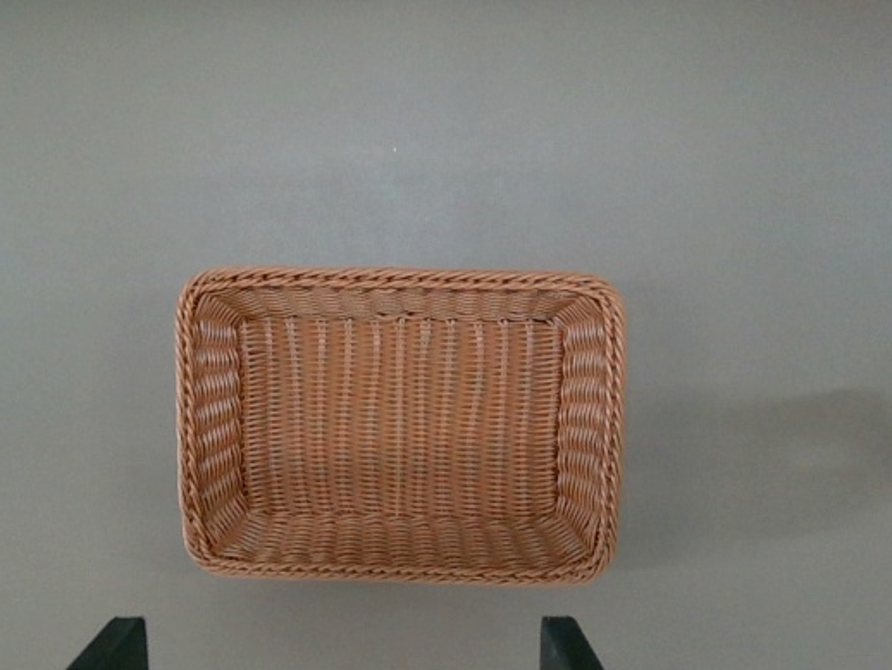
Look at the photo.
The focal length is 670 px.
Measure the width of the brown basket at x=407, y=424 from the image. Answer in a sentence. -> I'd put it at 339 mm.
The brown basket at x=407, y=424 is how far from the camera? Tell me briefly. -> 576 mm, roughly.
